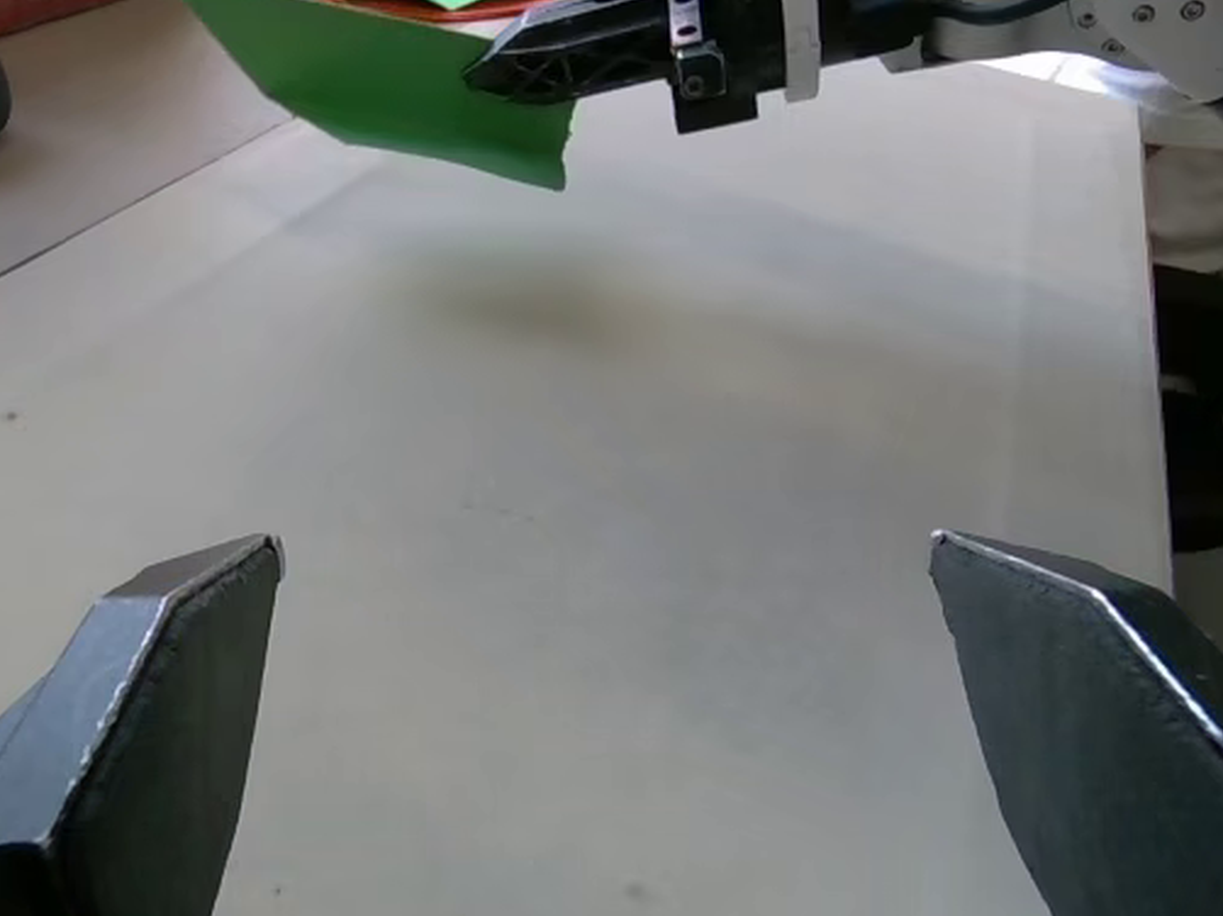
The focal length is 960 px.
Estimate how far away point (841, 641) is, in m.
0.254
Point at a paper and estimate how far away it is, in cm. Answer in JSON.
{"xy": [391, 84], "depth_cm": 35.6}
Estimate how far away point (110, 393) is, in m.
0.298
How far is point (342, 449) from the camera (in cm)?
29.0
